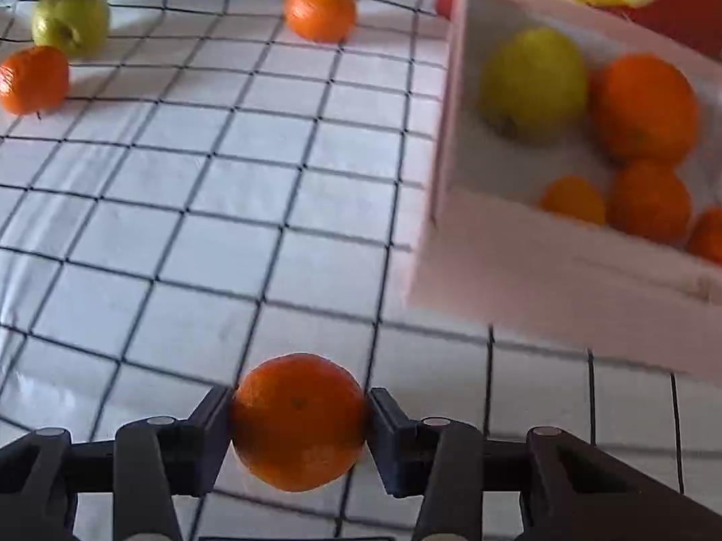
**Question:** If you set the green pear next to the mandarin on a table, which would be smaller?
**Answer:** the mandarin

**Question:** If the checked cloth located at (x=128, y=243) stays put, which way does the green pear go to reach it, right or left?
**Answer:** left

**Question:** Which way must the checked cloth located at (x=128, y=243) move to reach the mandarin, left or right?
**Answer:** right

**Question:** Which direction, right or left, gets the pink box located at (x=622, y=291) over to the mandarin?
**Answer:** left

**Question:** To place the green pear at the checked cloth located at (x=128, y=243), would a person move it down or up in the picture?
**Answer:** down

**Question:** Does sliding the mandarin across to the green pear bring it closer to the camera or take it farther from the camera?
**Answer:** farther

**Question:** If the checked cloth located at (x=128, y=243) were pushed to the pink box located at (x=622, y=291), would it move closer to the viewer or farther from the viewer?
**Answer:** closer

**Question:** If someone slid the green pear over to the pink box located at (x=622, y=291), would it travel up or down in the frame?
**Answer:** down

